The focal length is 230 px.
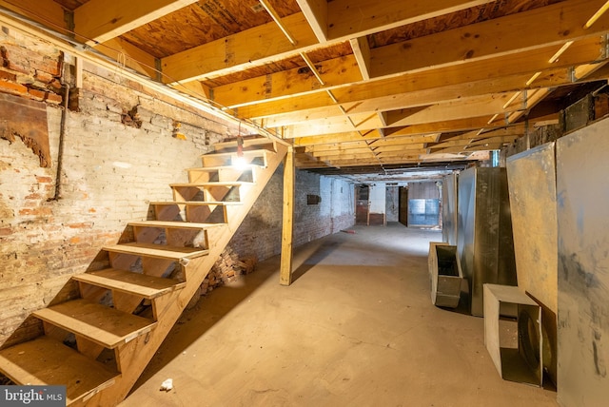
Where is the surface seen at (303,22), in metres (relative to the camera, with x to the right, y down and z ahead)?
(-0.01, -1.02, 1.31)

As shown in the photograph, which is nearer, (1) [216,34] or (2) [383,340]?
(1) [216,34]

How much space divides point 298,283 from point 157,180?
2.29 meters

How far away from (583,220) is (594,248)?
0.16 m

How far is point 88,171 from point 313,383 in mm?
2452

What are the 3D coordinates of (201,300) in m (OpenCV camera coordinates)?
(-1.25, 1.19, 2.83)

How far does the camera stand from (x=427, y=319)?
2.52 metres

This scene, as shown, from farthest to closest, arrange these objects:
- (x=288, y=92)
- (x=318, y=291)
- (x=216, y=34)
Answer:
1. (x=318, y=291)
2. (x=288, y=92)
3. (x=216, y=34)

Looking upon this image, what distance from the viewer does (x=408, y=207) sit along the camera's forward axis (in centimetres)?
1030

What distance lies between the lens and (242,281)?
3449mm

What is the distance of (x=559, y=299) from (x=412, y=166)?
4972 mm

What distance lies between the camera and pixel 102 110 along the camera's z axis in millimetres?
2029

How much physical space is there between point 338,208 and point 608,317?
25.4ft

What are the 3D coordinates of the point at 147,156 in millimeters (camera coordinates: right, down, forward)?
(-1603, -479, 2371)

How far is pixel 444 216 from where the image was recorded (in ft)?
14.3

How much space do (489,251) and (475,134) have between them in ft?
5.38

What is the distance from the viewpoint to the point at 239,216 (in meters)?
2.17

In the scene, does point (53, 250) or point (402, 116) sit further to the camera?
point (402, 116)

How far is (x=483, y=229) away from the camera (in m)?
2.49

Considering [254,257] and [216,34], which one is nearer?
[216,34]

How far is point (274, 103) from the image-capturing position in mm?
2443

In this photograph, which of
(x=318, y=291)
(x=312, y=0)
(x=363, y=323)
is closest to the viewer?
(x=312, y=0)

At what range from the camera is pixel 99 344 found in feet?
4.79
